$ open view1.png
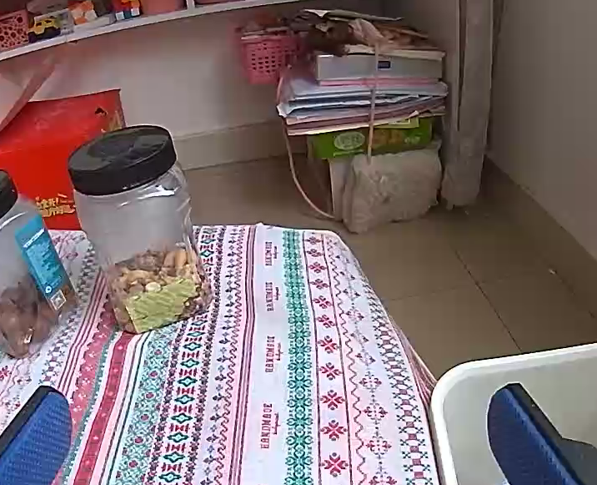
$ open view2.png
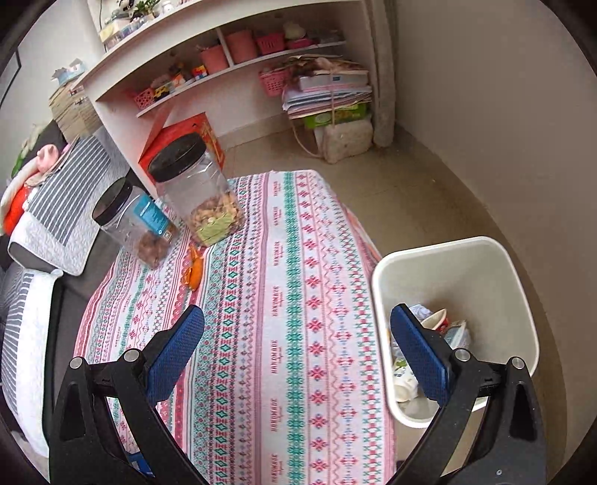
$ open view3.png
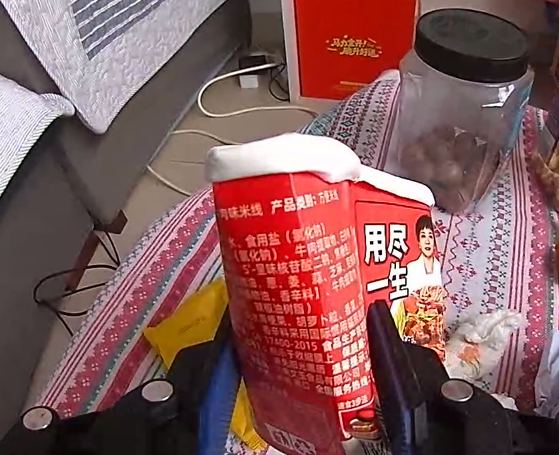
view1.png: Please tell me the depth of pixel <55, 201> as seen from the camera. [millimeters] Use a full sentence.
The camera sees pixel <55, 201> at a depth of 970 millimetres.
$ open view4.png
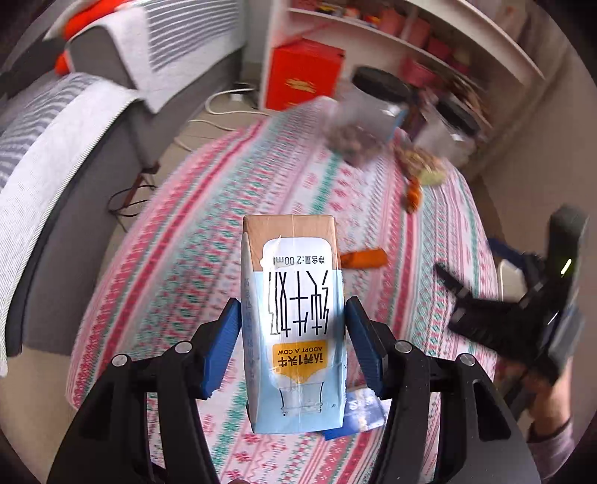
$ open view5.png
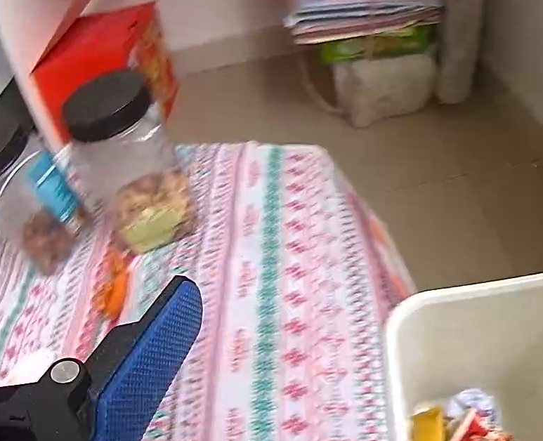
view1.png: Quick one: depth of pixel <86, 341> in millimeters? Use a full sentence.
The range from the camera to pixel <86, 341> is 457 millimetres.
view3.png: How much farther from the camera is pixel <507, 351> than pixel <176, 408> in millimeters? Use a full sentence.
From the viewpoint, pixel <507, 351> is farther than pixel <176, 408> by approximately 187 millimetres.
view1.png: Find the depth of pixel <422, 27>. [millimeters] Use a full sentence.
In camera coordinates, pixel <422, 27> has a depth of 1016 millimetres.
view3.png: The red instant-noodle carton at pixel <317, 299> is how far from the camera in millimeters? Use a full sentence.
The distance between the lens and the red instant-noodle carton at pixel <317, 299> is 86 millimetres.
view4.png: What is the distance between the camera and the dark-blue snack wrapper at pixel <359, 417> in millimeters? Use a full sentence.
The range from the camera to the dark-blue snack wrapper at pixel <359, 417> is 190 millimetres.
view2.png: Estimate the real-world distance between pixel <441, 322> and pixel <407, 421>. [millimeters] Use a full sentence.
The 3D distance between pixel <441, 322> and pixel <407, 421> comes to 255 millimetres.
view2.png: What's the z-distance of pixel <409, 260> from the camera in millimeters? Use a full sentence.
Pixel <409, 260> lies at roughly 288 millimetres from the camera.
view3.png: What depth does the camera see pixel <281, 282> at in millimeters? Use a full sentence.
The distance between the lens and pixel <281, 282> is 88 millimetres.
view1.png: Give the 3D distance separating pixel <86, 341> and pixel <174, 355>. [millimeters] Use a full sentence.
Going straight from pixel <86, 341> to pixel <174, 355> covers 98 millimetres.
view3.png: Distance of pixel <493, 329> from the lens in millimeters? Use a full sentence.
Relative to the camera, pixel <493, 329> sits at a depth of 249 millimetres.
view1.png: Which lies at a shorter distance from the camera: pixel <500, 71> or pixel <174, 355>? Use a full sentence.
Of pixel <500, 71> and pixel <174, 355>, the one in front from the camera's view is pixel <174, 355>.
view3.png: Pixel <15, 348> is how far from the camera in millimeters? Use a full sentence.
Measured from the camera, pixel <15, 348> is 490 millimetres away.
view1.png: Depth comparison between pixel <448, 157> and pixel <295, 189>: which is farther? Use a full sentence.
As for pixel <448, 157> and pixel <295, 189>, the farther away is pixel <295, 189>.
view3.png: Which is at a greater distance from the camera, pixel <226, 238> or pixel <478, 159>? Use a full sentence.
As for pixel <226, 238> and pixel <478, 159>, the farther away is pixel <478, 159>.
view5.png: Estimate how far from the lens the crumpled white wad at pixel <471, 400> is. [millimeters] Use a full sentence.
Seen from the camera, the crumpled white wad at pixel <471, 400> lies at a depth of 445 millimetres.
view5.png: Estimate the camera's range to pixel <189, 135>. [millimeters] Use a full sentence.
The picture puts pixel <189, 135> at a depth of 1084 millimetres.
